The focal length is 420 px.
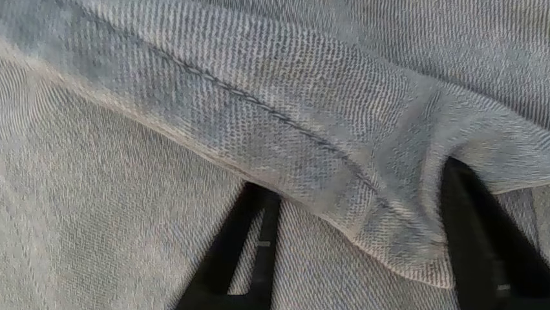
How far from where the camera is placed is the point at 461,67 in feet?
0.35

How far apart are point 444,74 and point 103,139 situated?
0.10 meters

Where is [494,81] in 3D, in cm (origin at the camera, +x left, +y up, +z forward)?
(-5.8, 2.0, 10.4)

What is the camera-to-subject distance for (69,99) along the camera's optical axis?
131mm

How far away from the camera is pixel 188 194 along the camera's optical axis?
0.13 metres

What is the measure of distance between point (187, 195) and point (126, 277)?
40mm

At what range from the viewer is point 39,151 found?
137mm

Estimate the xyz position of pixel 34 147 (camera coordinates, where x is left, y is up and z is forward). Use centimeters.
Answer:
(7.3, 0.2, 13.7)

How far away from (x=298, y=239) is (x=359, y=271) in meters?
0.02

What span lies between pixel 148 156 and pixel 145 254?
0.03m

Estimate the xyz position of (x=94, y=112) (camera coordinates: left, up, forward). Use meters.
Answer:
(0.052, 0.012, 0.130)

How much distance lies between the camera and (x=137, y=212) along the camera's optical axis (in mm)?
138

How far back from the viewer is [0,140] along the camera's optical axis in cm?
13.9

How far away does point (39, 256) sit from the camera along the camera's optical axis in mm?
150

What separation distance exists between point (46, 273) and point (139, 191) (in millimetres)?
49

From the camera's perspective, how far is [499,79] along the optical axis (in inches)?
4.09

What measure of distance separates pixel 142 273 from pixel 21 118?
6.0 cm

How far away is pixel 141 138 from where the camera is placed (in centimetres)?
12.9
